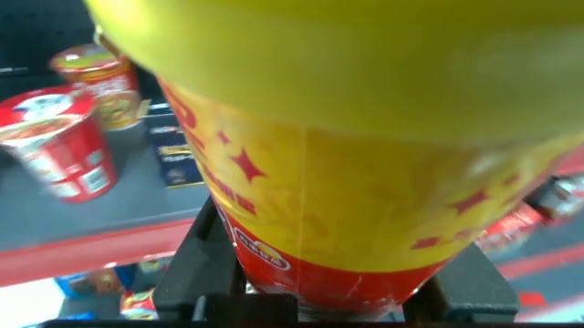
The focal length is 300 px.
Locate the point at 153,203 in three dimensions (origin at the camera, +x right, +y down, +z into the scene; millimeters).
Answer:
(-162, 42, 349)

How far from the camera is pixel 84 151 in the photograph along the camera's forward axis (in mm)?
309

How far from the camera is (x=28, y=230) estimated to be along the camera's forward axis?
31.6cm

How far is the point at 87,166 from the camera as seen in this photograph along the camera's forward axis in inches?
12.64

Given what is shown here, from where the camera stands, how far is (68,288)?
64.4cm

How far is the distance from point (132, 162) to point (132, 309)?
352mm

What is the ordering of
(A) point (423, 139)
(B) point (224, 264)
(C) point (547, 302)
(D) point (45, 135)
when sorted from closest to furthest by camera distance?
(A) point (423, 139), (B) point (224, 264), (D) point (45, 135), (C) point (547, 302)

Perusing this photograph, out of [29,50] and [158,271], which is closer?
[29,50]

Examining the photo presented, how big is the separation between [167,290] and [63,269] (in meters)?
0.343

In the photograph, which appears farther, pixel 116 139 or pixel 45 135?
pixel 116 139

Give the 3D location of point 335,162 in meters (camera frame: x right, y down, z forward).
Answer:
(0.006, -0.001, 0.040)

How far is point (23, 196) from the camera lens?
1.143 ft

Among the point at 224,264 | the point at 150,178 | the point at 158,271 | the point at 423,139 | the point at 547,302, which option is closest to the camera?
the point at 423,139

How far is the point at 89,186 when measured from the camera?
336 millimetres

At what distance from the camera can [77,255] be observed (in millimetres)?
322

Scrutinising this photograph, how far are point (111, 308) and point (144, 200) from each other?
1.481ft

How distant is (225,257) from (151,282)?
2.274 feet

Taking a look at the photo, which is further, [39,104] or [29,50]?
[29,50]

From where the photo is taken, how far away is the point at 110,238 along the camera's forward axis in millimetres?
326

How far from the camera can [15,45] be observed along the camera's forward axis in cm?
44.9

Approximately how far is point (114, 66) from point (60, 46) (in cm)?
16.1

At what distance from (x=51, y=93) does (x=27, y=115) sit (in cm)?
4.2

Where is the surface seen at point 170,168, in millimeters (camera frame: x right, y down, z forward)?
(-140, 0, 345)
